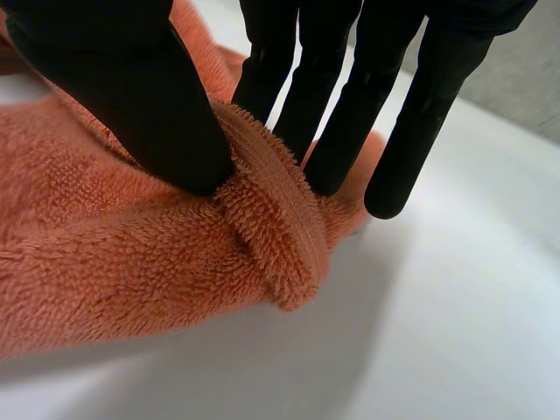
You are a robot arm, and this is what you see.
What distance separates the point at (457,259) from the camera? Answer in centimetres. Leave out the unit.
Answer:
20.0
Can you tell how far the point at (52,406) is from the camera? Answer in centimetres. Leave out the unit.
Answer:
10.2
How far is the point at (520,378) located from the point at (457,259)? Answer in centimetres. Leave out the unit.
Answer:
6.8
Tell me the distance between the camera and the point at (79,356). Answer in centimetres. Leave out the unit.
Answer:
11.1
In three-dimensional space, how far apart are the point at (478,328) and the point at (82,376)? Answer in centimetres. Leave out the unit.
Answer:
16.6
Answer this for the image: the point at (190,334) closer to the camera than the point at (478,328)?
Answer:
yes
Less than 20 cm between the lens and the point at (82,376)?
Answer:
yes
